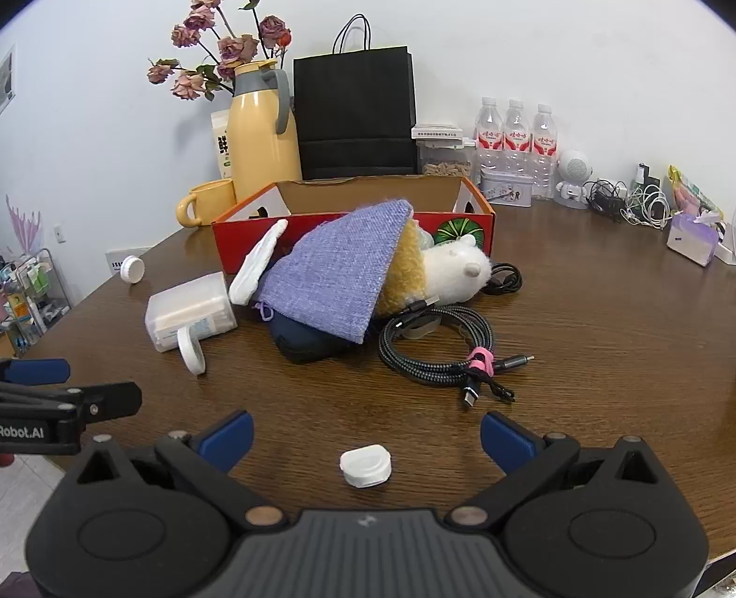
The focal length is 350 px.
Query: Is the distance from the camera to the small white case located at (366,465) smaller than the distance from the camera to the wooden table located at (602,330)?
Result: Yes
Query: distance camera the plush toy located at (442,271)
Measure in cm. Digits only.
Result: 28.8
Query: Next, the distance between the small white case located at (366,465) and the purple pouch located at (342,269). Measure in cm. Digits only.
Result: 13.2
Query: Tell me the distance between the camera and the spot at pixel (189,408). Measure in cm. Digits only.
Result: 23.0
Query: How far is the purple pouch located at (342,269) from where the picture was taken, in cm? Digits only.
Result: 24.4
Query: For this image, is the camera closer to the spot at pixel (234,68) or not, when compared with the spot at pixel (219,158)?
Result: Yes
